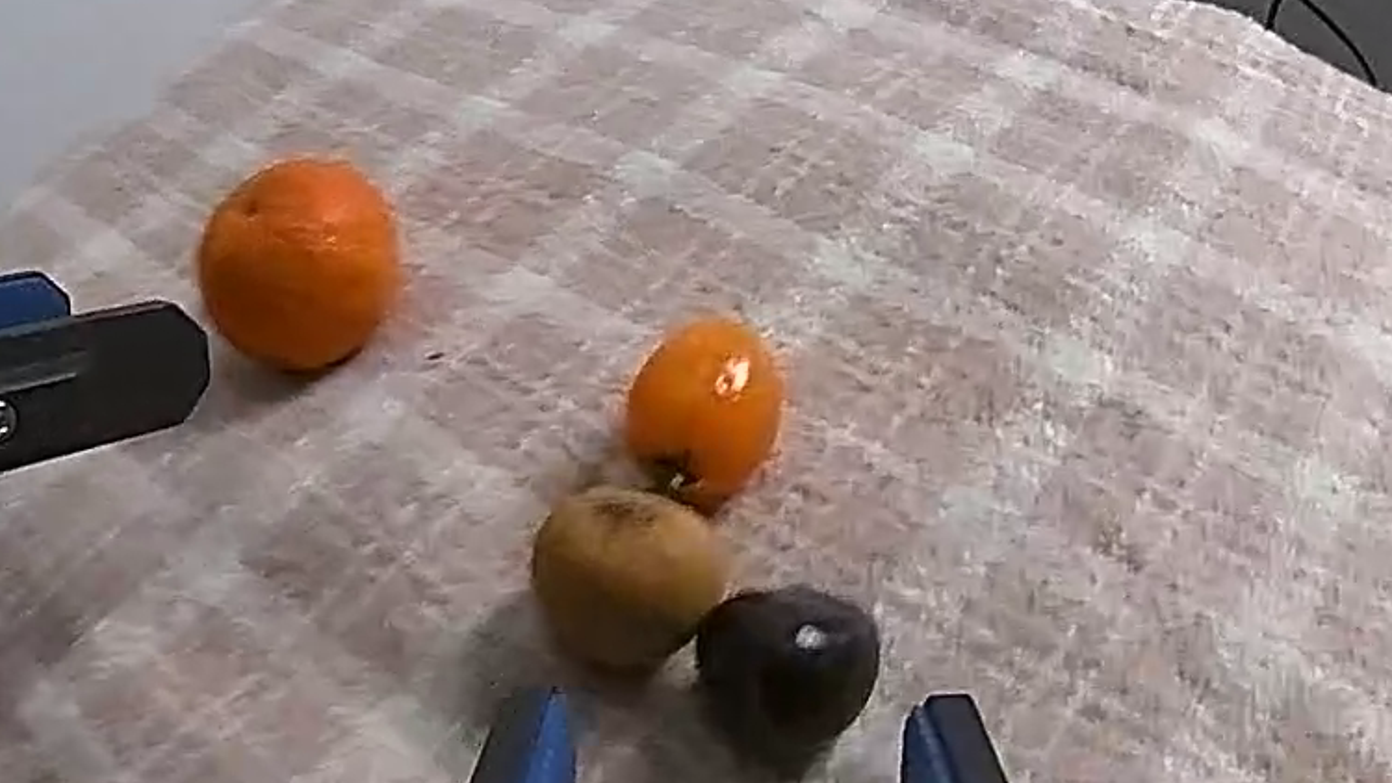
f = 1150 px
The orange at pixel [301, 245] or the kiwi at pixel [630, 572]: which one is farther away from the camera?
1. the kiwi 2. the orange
2. the orange
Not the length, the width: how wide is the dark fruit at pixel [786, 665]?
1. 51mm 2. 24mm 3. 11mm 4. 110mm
2. 24mm
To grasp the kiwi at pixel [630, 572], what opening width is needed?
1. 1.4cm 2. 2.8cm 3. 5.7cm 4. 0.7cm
2. 2.8cm
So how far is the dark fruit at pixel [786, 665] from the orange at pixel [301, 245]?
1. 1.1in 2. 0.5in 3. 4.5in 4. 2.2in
3. 4.5in
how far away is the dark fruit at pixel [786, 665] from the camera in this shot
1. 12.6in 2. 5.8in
2. 5.8in
